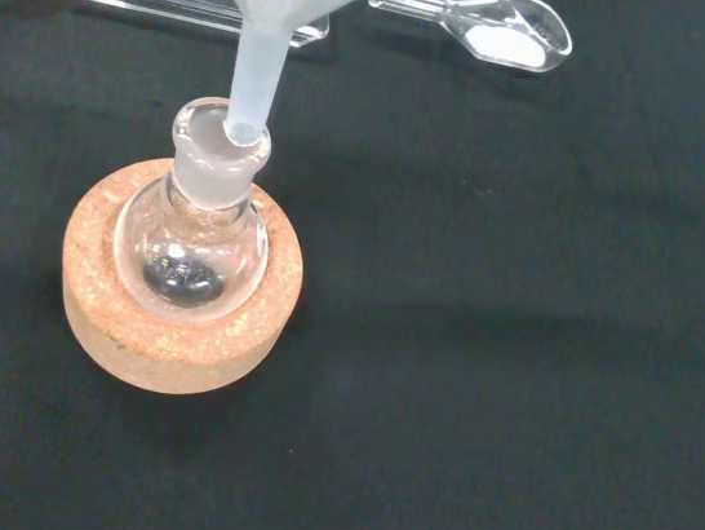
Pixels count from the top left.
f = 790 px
(1) How far away does the round-bottom flask @ (191, 233) sit from the point where this was shot?
Solution: 23.9 cm.
(2) How far does the camera sit from the point at (581, 500)?
Solution: 29.8 cm.
(3) I'd like the distance from the camera to the point at (363, 39).
Solution: 37.9 cm.
(4) Find the distance between the point at (251, 411) and the camera.
Solution: 27.3 cm.
(5) Work out whether the point at (165, 370) or the point at (595, 393) is the more distant one.
Solution: The point at (595, 393).
(6) Quick one: depth of the point at (509, 228)?
Solution: 35.1 cm.
(7) Distance of the point at (304, 210) from the lens?
Solution: 32.1 cm.
